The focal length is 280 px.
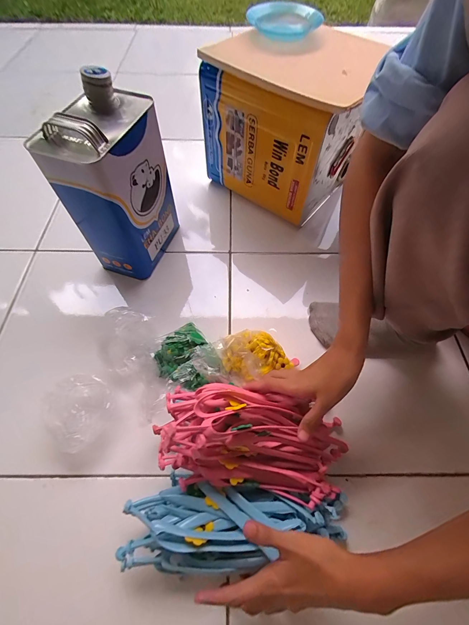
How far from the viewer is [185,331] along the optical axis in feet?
1.44

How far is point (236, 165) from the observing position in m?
0.56

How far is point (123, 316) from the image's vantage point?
407 mm

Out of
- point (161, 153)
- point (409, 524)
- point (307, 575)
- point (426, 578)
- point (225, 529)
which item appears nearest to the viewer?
point (426, 578)

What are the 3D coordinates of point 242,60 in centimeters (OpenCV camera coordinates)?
(1.4, -42.3, 46.1)

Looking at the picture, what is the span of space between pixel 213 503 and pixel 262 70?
2.286 feet

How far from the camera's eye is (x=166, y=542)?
0.949ft

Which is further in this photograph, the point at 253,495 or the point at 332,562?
the point at 253,495

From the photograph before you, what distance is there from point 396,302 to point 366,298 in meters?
0.03

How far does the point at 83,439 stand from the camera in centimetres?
37.6

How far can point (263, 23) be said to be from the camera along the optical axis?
18.24 inches

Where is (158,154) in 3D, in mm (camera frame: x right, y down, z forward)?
(-118, -245, 426)

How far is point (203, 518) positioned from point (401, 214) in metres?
0.35

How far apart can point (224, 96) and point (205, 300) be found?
0.48 meters

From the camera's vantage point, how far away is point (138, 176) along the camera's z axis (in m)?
0.40

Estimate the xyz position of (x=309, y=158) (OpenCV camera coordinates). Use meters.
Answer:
(0.123, -0.254, 0.452)

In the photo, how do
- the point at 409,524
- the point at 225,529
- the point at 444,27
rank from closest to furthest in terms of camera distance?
1. the point at 444,27
2. the point at 225,529
3. the point at 409,524

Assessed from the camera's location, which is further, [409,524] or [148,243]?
[148,243]

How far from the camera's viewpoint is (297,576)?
25.4 cm

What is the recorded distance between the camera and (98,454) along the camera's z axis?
0.38 metres

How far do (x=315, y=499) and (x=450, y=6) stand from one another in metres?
0.45

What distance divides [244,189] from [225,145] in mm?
89

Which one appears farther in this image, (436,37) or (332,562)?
(332,562)
